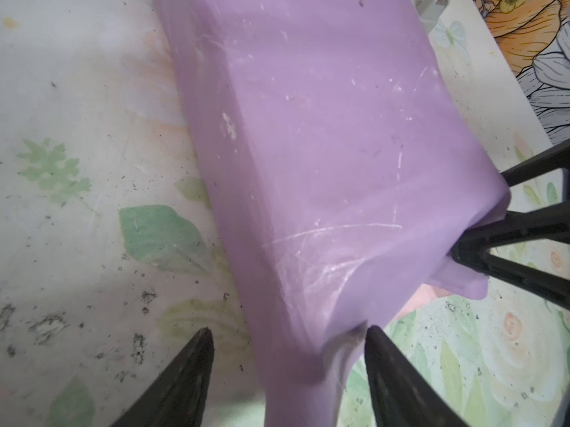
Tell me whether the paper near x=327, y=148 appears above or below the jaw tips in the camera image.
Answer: In the camera image, the paper near x=327, y=148 is above the jaw tips.
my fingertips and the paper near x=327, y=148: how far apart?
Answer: About 7.2 centimeters straight-line.
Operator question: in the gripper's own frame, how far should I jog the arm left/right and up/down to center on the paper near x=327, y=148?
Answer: It's 1.5 centimeters to the right and 6.6 centimeters up.
